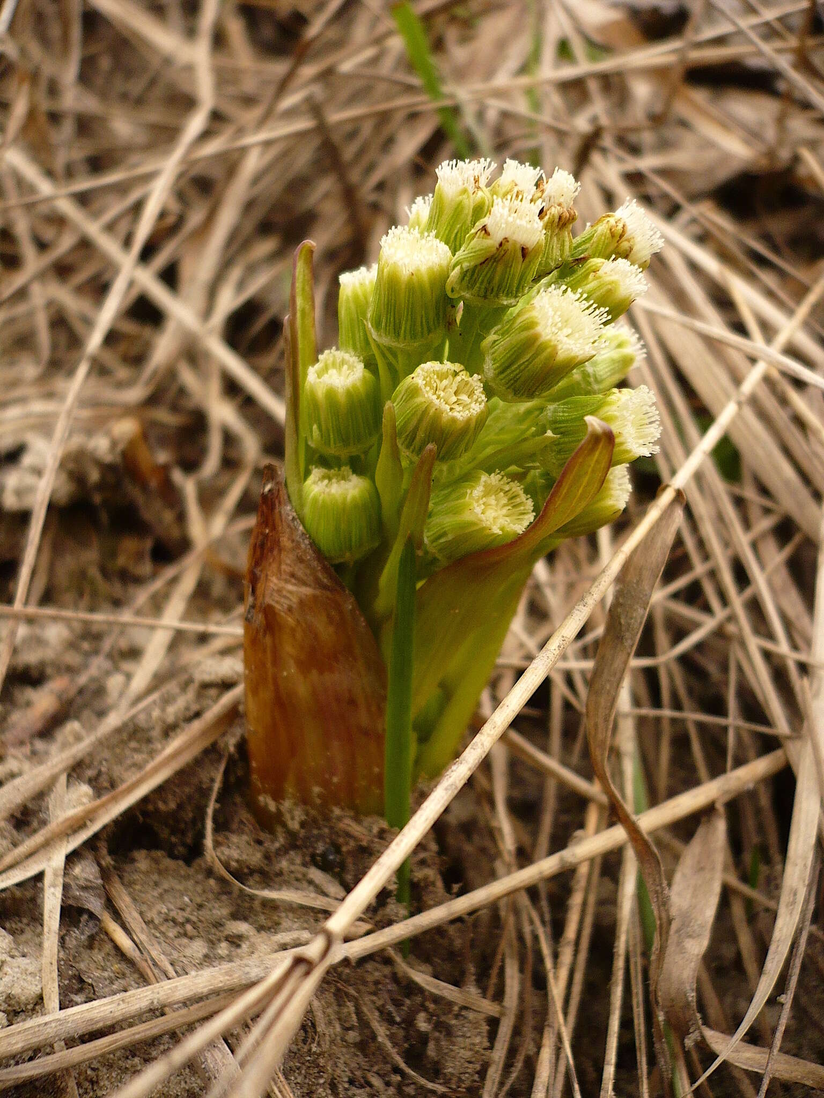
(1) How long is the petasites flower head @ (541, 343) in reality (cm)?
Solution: 1.5 centimeters
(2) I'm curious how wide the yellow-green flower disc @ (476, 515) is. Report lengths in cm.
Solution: 0.9 centimeters
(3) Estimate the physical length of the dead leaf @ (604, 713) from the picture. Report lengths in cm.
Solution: 7.3 centimeters
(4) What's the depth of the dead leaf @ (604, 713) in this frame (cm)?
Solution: 14.3 centimeters
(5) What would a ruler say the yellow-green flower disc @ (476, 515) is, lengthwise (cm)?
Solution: 1.3 centimeters
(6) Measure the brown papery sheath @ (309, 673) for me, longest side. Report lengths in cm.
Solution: 4.2 centimeters
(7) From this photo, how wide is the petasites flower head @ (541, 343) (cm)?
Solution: 0.9 centimeters
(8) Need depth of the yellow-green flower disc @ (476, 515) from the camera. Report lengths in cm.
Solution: 12.8 centimeters
